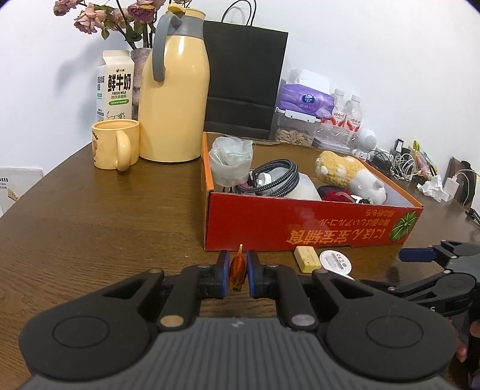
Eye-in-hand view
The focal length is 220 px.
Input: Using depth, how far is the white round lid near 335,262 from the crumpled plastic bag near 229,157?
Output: roughly 17.1 centimetres
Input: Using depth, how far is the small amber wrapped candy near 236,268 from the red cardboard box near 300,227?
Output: roughly 11.7 centimetres
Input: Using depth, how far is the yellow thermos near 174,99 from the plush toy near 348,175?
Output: roughly 32.9 centimetres
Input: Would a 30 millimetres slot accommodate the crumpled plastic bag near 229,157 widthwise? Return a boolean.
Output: false
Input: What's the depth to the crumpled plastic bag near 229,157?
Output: 25.9 centimetres from the camera.
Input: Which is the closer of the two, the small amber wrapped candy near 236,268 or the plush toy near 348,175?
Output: The small amber wrapped candy is nearer the lens.
